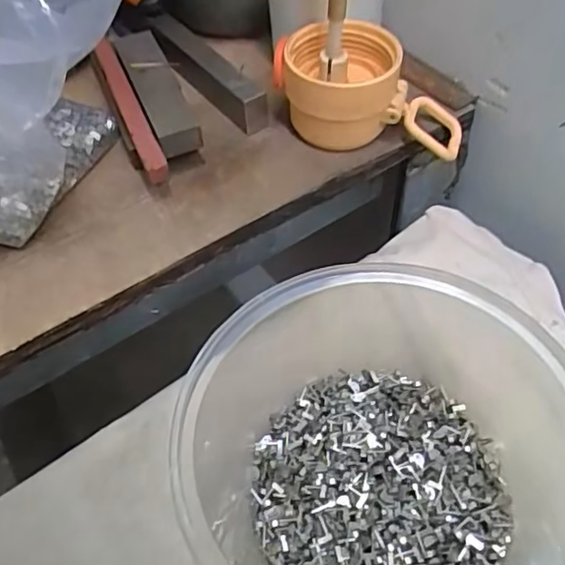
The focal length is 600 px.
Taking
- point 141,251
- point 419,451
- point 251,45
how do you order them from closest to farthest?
1. point 419,451
2. point 141,251
3. point 251,45

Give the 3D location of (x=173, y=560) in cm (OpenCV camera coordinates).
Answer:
(-4.4, 11.2, 24.3)

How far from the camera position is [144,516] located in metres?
0.253

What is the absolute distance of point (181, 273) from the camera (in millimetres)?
314

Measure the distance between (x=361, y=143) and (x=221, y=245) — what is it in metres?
0.104

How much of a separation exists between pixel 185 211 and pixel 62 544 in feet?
0.568

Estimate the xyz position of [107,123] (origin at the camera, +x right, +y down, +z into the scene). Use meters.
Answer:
(-0.105, -0.095, 0.360)

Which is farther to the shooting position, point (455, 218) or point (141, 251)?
point (455, 218)

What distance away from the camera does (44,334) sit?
28.7 cm

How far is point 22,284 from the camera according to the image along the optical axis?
0.994 feet

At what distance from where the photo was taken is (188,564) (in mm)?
240

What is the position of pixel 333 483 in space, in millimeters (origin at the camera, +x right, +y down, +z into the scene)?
(21, 81, 241)

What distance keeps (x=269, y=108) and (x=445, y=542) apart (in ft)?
0.847

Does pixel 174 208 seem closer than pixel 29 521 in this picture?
No

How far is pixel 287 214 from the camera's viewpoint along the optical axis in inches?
13.19

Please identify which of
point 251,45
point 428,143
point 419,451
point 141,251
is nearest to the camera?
point 419,451

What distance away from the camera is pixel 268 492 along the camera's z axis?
0.823ft

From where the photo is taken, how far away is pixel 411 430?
0.249 meters

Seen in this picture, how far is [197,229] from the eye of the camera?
0.321 m

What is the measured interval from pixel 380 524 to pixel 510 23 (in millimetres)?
274

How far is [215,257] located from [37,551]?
0.160 m

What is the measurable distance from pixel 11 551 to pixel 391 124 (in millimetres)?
284
